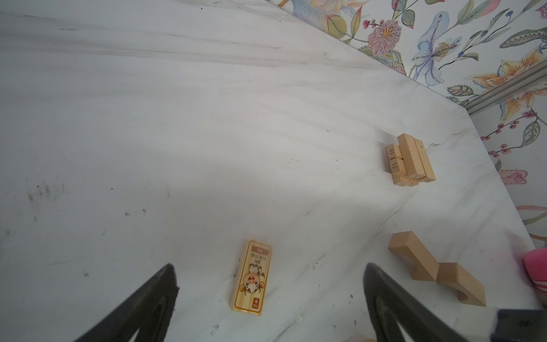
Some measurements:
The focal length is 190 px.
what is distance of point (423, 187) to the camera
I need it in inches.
Estimated at 15.1 in.
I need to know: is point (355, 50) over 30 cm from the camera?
Yes.
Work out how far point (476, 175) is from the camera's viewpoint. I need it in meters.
Depth: 0.500 m.
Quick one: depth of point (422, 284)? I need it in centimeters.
Close to 28.9 cm.
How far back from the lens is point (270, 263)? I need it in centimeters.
Looks like 21.4 cm.
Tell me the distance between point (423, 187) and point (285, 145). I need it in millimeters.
~308 mm
